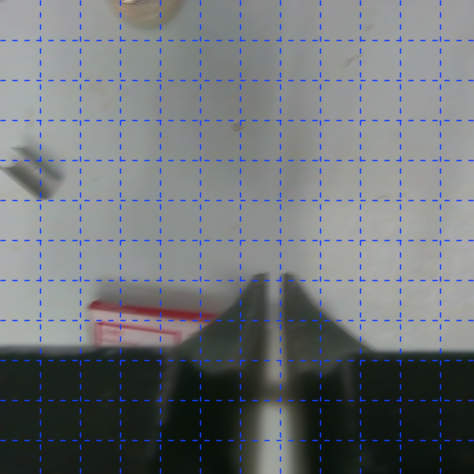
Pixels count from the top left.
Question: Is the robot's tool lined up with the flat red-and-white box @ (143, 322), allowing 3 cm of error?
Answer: No.

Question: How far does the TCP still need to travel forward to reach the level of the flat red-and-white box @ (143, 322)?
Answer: 0.5 cm.

